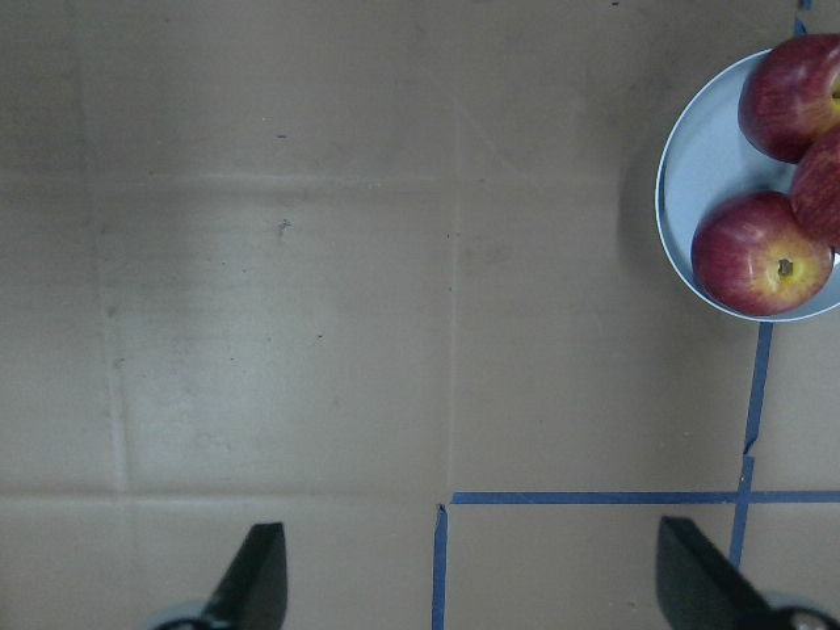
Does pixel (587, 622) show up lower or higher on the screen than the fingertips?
Lower
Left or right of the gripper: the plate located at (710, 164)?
Right
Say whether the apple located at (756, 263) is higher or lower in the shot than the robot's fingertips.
Higher
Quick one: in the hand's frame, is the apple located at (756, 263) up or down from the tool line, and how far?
Up 6.8 cm
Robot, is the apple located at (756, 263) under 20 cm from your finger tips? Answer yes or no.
No
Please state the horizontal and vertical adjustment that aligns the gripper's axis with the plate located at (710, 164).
Right 18.4 cm; up 13.5 cm
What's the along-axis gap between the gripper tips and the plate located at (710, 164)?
27.6 cm
